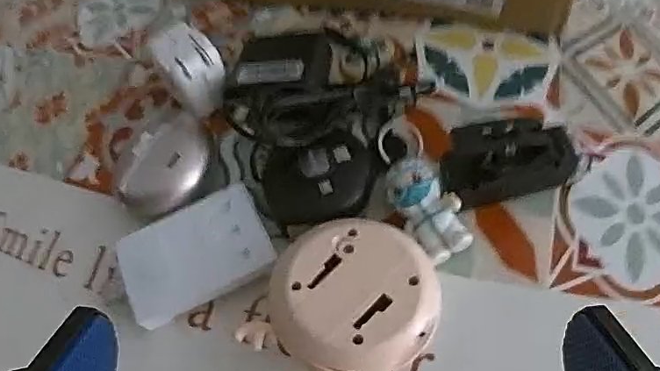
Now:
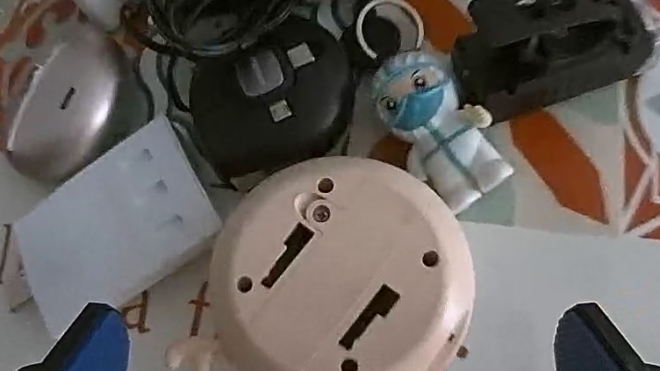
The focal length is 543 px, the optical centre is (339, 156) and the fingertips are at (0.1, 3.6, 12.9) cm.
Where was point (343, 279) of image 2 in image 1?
[358, 287]
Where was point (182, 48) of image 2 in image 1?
[267, 139]
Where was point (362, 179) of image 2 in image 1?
[376, 231]
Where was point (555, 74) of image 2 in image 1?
[506, 178]
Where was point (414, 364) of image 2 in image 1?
[399, 343]
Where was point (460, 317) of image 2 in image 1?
[430, 320]
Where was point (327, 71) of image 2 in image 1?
[357, 166]
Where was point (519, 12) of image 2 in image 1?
[481, 137]
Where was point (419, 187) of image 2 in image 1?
[411, 241]
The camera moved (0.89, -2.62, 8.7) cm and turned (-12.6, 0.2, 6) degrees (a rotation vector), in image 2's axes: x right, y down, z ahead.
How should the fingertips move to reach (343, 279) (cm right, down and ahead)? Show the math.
Same point in image 1: (358, 287)
Lens distortion: small
With the camera's turn undone = (358, 287) rotated by (12.6, -0.2, -6) degrees = (363, 163)
Shift in y = 163 - 279 = -116 px
Pixels from centre = 163 - 156 = 7 px
Depth = (focal length * move down - pixels from centre * move ahead) / shift = (543 * (-2.62) - 7 * 8.7) / (-116) = (-1422.66 - 60.9) / (-116) = -1483.56 / (-116) = 12.8 cm
Right of the camera = (x - centre x) * depth / focal length = (343 - 339) * 12.8 / 543 = 0.1 cm
Down from the camera = (y - centre y) * depth / focal length = (279 - 156) * 12.8 / 543 = 2.9 cm
From the fingertips = (right, down, depth) - fingertips = (0.1, 2.9, 12.8) - (0.1, 3.6, 12.9) = (0.0, -0.7, -0.1) cm
Between the fingers? yes
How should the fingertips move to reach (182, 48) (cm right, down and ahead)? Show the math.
Same point in image 1: (267, 139)
Lens distortion: too large to triangulate
Depth by eye: about 14.6 cm
Right of the camera: about -4.4 cm
Down from the camera: about -3.0 cm
From the fingertips = (right, down, depth) - fingertips = (-4.4, -3.0, 14.6) - (0.1, 3.6, 12.9) = (-4.5, -6.6, 1.7) cm
Between the fingers? no
